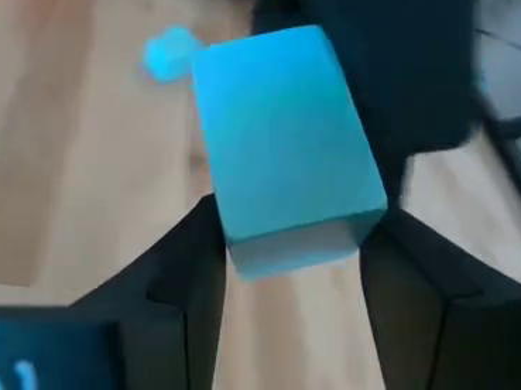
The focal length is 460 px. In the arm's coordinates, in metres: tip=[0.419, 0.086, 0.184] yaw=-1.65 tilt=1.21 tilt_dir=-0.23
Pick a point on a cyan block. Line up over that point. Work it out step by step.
Cyan block: pixel (300, 194)
Spot straight below the gripper: (282, 215)
Offset right in the image ≈ -0.009 m (measured in the arm's xy plane; from this camera angle, the point appears right of the landing spot)
Offset up in the image ≈ -0.014 m (measured in the arm's xy plane; from this camera angle, the point appears above the landing spot)
Image right, in the arm's axes = (cos(yaw), sin(yaw)) = (cos(-1.65), sin(-1.65)) = (-0.079, -0.997)
Image up, in the arm's axes = (-sin(yaw), cos(yaw)) = (0.997, -0.079)
Move = offset right × image right + offset up × image up = -0.009 × (-0.079, -0.997) + (-0.014) × (0.997, -0.079) = (-0.013, 0.010) m
New position = tip + move = (0.419, 0.086) + (-0.013, 0.010) = (0.406, 0.096) m
Length of the move = √((-0.013)² + 0.010²) = 0.016 m
Lined up already (within 0.02 m)? 0.016 < 0.02, so yes
